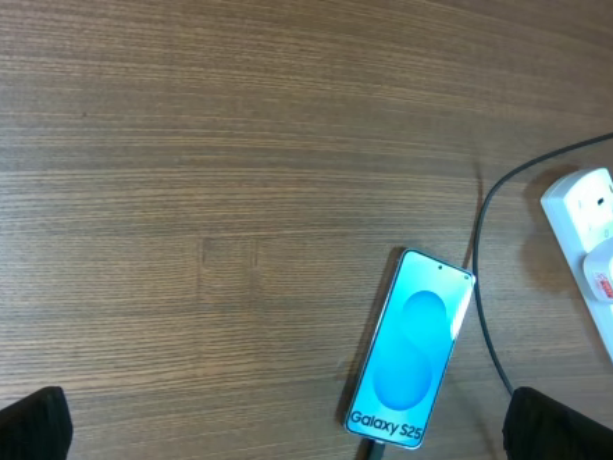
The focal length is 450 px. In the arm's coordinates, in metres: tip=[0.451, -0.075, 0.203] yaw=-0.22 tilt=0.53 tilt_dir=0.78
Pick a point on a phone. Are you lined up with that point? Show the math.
Phone: pixel (432, 285)
Going straight down, the gripper lands at: (193, 296)
Offset right in the image ≈ 0.183 m
Offset up in the image ≈ 0.004 m
Image right, in the arm's axes = (cos(yaw), sin(yaw)) = (cos(-0.22), sin(-0.22)) = (0.976, -0.218)
Image up, in the arm's axes = (-sin(yaw), cos(yaw)) = (0.218, 0.976)
Move = offset right · image right + offset up · image up = 0.183 · (0.976, -0.218) + 0.004 · (0.218, 0.976) = (0.179, -0.036) m
Target = tip + move = (0.451, -0.075) + (0.179, -0.036) = (0.630, -0.111) m
Distance to move = √(0.179² + (-0.036)²) = 0.183 m
Lined up (within 0.02 m)? 0.183 ≥ 0.02, so no
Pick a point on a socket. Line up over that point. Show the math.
Socket: pixel (584, 207)
Going straight down, the gripper lands at: (193, 296)
Offset right in the image ≈ 0.318 m
Offset up in the image ≈ 0.068 m
Image right, in the arm's axes = (cos(yaw), sin(yaw)) = (cos(-0.22), sin(-0.22)) = (0.976, -0.218)
Image up, in the arm's axes = (-sin(yaw), cos(yaw)) = (0.218, 0.976)
Move = offset right · image right + offset up · image up = 0.318 · (0.976, -0.218) + 0.068 · (0.218, 0.976) = (0.325, -0.003) m
Target = tip + move = (0.451, -0.075) + (0.325, -0.003) = (0.776, -0.078) m
Distance to move = √(0.325² + (-0.003)²) = 0.325 m
Lined up before the move (within 0.02 m)? 0.325 ≥ 0.02, so no
